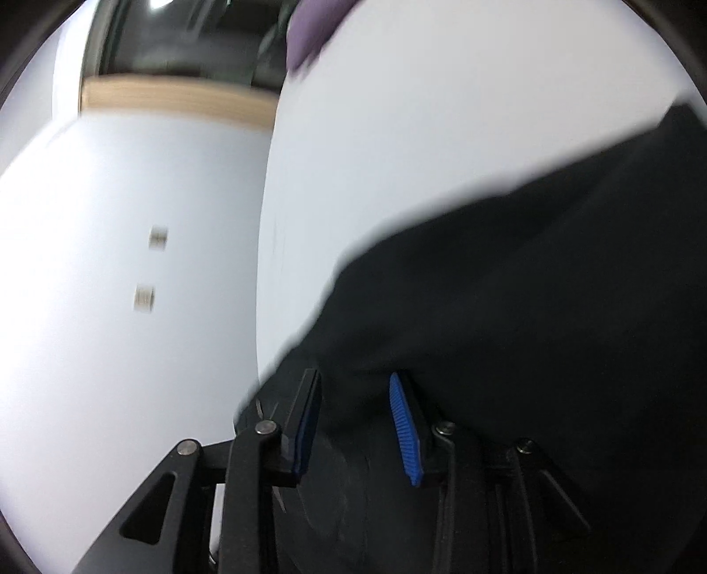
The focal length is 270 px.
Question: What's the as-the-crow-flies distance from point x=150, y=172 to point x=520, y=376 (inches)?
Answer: approx. 76.9 inches

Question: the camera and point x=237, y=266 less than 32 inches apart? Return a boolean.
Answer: false

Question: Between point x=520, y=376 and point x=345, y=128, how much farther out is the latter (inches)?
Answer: approx. 6.6 inches

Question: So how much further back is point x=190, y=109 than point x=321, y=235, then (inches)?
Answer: approx. 49.4 inches

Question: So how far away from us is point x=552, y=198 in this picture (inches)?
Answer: approx. 2.8 inches

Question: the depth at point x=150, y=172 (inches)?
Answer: approx. 48.2 inches

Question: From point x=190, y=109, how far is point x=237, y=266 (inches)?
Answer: approx. 63.1 inches

